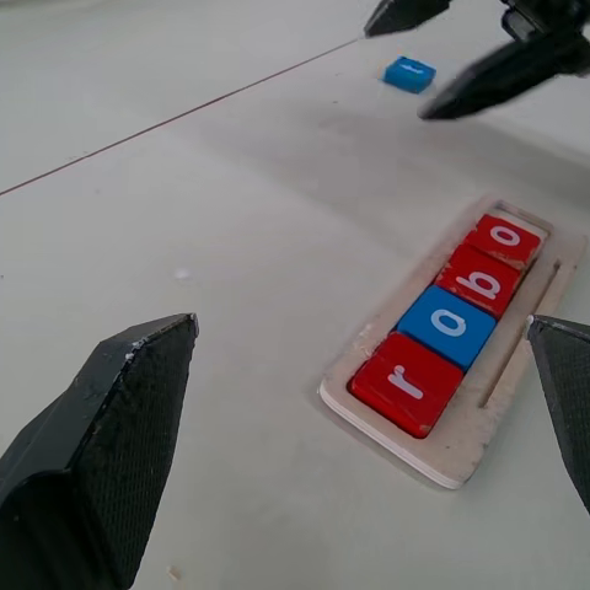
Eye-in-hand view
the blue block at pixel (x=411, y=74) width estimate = 3 centimetres
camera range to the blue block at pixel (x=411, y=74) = 35 centimetres
